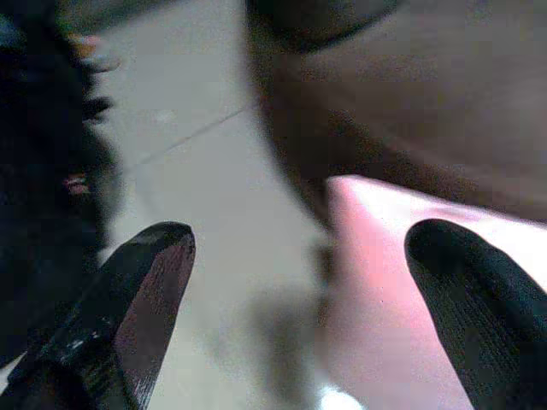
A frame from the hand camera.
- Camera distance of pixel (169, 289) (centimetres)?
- 8.3 cm
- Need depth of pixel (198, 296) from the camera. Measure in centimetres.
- 62.6 cm
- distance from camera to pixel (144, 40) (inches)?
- 37.0 in
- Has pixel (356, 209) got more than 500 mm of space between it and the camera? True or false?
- False
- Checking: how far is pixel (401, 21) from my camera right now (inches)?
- 12.4 in
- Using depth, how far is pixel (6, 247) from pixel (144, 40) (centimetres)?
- 71.2 cm
